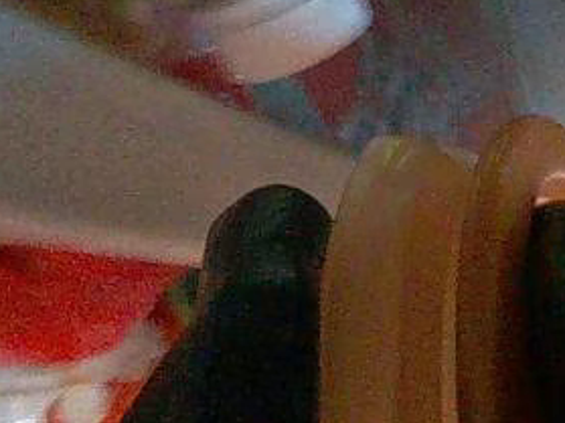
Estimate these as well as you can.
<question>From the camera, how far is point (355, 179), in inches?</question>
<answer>3.6 in.</answer>
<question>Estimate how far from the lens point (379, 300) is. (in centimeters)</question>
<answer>7.6 cm.</answer>
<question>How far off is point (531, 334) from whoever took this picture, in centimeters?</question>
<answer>7.5 cm.</answer>
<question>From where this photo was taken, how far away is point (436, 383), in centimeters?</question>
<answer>7.2 cm.</answer>
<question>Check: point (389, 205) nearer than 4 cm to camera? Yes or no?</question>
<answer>No.</answer>
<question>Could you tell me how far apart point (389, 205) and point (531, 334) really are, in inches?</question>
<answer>0.8 in.</answer>
